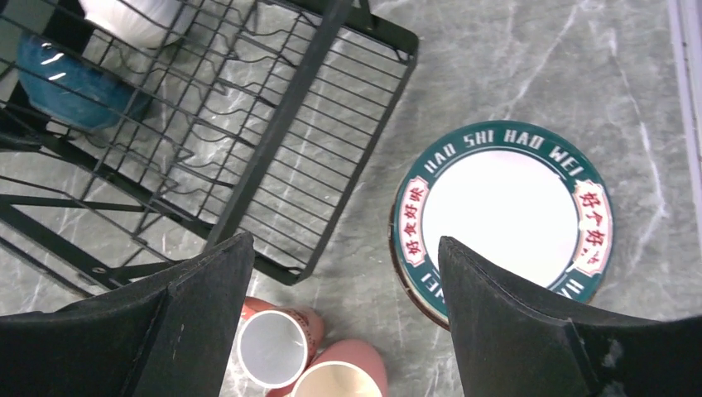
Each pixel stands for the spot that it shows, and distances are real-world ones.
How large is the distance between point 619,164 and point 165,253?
0.534 metres

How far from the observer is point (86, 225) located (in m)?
0.466

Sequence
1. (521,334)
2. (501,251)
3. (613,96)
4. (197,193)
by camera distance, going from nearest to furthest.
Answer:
(521,334)
(501,251)
(613,96)
(197,193)

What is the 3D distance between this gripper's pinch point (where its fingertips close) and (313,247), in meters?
0.277

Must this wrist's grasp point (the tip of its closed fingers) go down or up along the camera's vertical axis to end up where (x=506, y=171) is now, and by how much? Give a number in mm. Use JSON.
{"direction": "up", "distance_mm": 44}

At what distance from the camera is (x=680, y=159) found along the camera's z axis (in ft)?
1.222

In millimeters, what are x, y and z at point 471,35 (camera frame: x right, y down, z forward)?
(133, -187, 415)

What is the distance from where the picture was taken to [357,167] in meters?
0.397

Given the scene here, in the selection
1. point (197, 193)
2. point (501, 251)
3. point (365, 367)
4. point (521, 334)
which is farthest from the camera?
point (197, 193)

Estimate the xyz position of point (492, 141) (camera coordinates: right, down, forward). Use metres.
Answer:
(0.134, -0.055, 0.354)

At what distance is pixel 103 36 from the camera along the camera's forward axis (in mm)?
487

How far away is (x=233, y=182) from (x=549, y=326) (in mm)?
428

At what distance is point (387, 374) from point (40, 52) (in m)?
0.485

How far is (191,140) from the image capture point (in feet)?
1.492

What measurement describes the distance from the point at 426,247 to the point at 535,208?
0.112 m

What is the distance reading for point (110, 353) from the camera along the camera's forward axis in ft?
0.212

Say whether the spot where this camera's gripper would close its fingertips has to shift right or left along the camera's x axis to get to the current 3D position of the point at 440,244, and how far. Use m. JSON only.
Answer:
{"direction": "right", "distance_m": 0.040}

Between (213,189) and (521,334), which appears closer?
(521,334)

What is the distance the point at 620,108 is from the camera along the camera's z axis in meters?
0.385

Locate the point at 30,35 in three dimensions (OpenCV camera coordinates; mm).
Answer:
(-326, -160, 355)

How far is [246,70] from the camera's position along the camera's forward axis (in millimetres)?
452

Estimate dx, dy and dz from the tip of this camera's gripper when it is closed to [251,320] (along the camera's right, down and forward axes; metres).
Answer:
(-0.093, 0.096, 0.183)

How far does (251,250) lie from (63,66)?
354 millimetres

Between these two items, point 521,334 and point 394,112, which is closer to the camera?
point 521,334

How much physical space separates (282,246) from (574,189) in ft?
1.031

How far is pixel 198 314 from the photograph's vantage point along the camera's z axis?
9.9 cm

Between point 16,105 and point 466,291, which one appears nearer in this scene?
point 466,291
